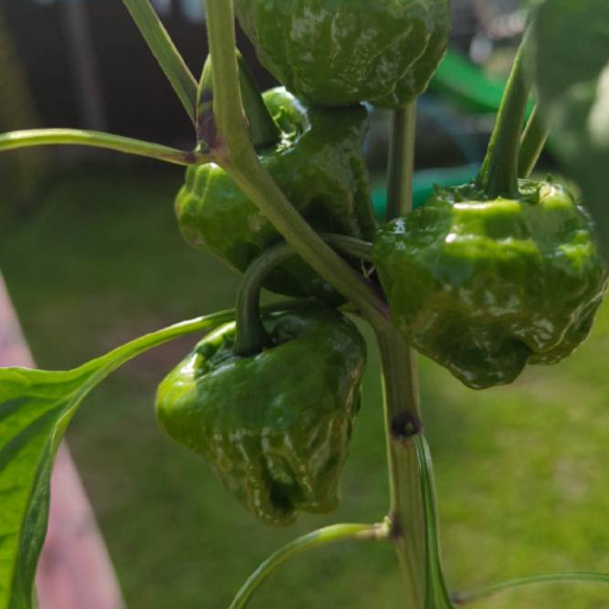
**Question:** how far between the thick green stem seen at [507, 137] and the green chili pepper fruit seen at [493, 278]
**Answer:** 2.6 centimetres.

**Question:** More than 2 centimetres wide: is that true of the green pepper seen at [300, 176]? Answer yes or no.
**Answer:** Yes.

